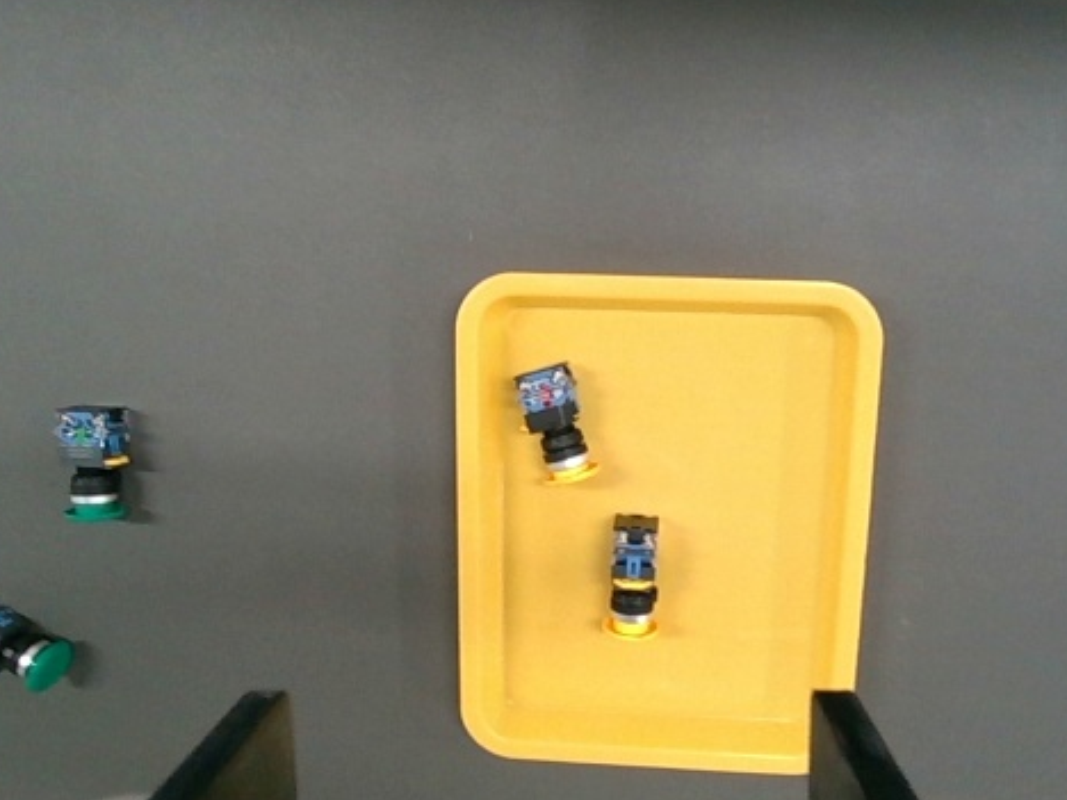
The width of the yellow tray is 10.5 in.
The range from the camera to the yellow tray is 23.1 in.
